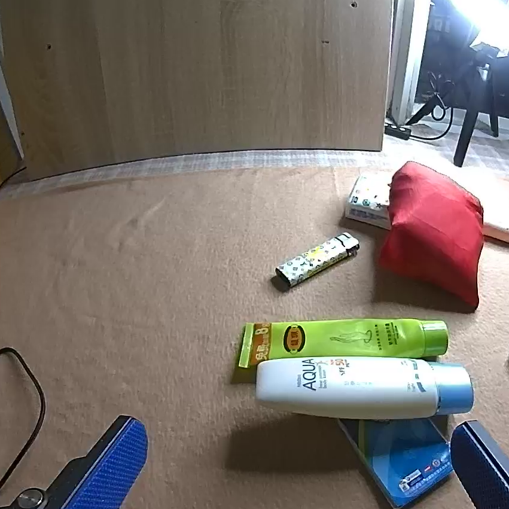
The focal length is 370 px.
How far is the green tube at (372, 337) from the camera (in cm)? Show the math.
Actual size ≈ 16.1 cm
Endpoints: (242, 345), (447, 333)
Size in pixels = √((447 − 242)² + (345 − 333)²) = 205 px
Depth = focal length × actual size ÷ size in pixels = 370 × 16.1 ÷ 205 = 29.1 cm
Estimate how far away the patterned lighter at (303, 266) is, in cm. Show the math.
Actual size ≈ 9.3 cm
Endpoints: (274, 282), (357, 239)
Size in pixels = √((357 − 274)² + (282 − 239)²) = 93 px
Depth = focal length × actual size ÷ size in pixels = 370 × 9.3 ÷ 93 = 37.0 cm
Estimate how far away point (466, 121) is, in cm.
47.9
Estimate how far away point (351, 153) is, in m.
0.507
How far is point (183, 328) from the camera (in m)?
0.300
